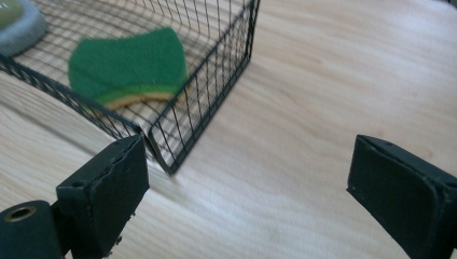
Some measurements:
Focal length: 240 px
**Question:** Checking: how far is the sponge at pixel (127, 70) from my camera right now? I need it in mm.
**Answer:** Around 203 millimetres.

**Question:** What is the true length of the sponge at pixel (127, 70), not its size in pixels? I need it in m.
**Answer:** I'd say 0.098 metres.

